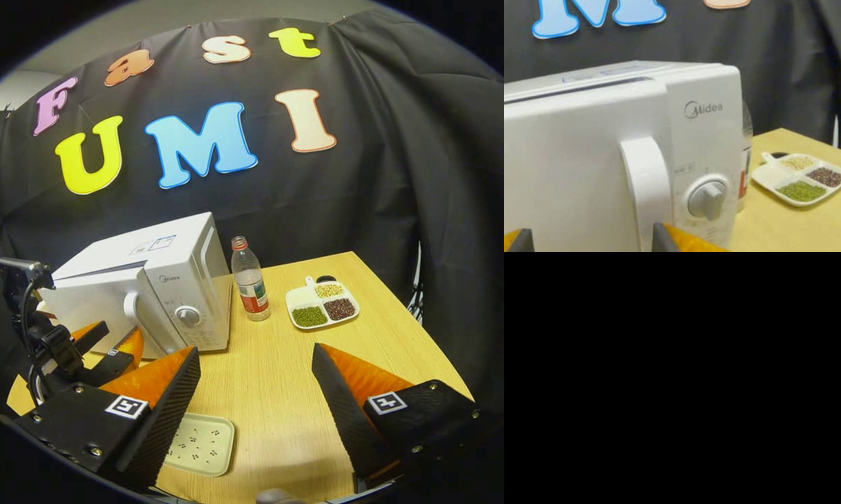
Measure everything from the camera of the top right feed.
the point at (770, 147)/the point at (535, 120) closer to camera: The point at (535, 120)
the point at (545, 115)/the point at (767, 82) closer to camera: The point at (545, 115)
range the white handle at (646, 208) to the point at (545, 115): 0.087m
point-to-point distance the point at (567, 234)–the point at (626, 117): 0.107m
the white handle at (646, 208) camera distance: 0.154m
